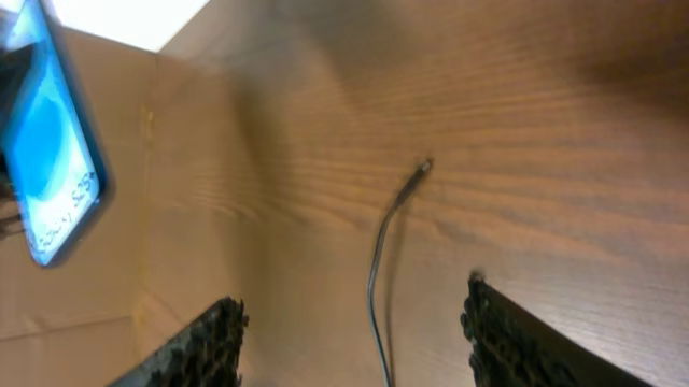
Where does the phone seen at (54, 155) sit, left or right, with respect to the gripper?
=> left
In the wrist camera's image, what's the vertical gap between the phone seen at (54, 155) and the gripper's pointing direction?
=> 0.5 in up
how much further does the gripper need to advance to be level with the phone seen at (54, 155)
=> 4.0 in
